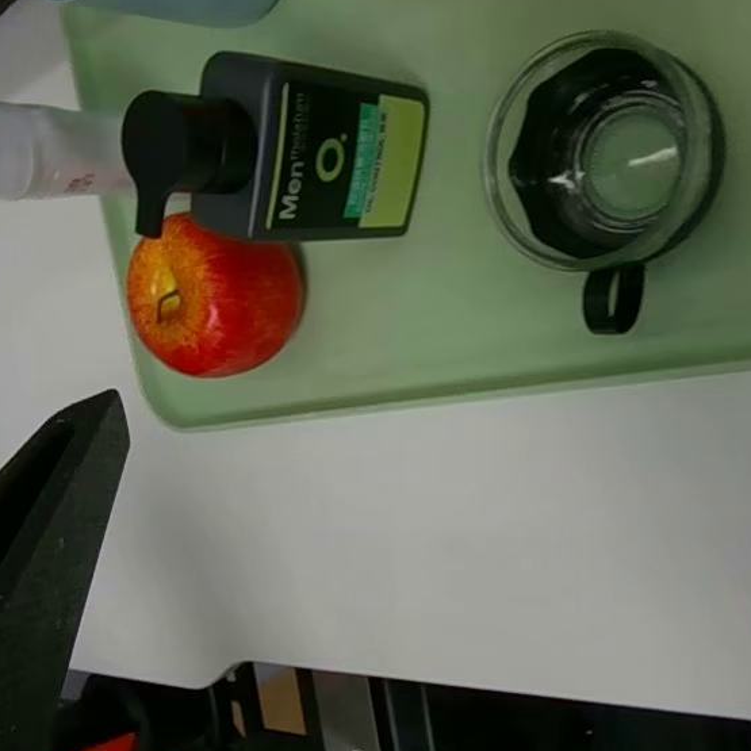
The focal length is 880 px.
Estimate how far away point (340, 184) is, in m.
0.34
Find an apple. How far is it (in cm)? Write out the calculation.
Location: (211, 286)
Endpoints: (127, 276), (293, 327)
Span in the image = √((293 − 127)² + (327 − 276)²) = 174 px
Actual span ≈ 8.1 cm
Distance = focal length × actual span / span in the image = 880 × 8.1 / 174 = 41.0 cm
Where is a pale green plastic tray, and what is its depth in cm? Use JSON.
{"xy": [440, 320], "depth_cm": 39.4}
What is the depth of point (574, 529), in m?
0.37
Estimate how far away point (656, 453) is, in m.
0.35
